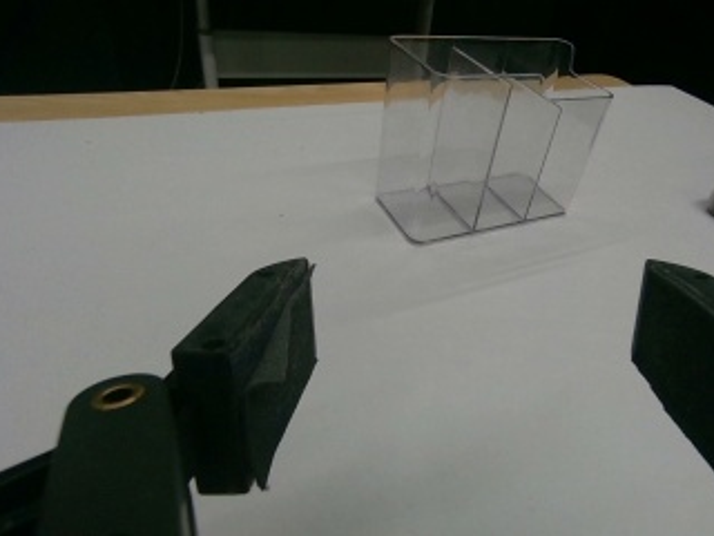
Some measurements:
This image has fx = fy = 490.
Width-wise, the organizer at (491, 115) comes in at 13 cm.
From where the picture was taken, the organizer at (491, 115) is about 25 cm away.
